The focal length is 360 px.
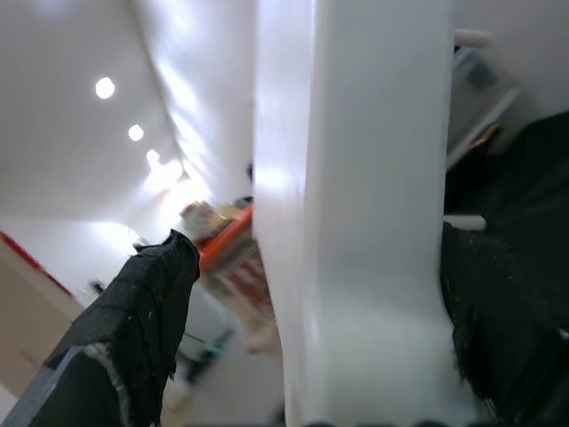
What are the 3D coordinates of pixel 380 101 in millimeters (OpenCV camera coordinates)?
(20, -25, 78)

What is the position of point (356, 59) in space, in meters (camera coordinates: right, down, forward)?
(0.015, -0.034, 0.078)

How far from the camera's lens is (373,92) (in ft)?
0.26

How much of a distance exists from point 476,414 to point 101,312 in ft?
0.24

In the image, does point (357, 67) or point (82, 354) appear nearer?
point (82, 354)

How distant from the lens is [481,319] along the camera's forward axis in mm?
68

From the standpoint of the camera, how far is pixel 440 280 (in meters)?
0.08

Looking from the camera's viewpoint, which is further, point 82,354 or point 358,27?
point 358,27

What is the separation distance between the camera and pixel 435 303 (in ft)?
0.26

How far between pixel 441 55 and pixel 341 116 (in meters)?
0.03

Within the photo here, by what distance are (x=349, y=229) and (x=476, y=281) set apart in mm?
27

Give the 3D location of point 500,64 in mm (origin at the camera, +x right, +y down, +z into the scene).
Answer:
(500, -358, 839)

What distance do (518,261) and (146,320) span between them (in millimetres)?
73

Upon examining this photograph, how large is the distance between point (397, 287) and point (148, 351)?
5.4 centimetres

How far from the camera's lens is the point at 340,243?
8.1 centimetres

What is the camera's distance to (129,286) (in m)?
0.07

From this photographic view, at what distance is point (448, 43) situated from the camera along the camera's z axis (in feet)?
0.26

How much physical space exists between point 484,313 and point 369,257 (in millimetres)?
25

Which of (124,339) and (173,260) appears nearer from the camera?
(124,339)

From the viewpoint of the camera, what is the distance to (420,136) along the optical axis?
3.16 inches

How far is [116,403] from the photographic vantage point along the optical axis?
0.200 ft
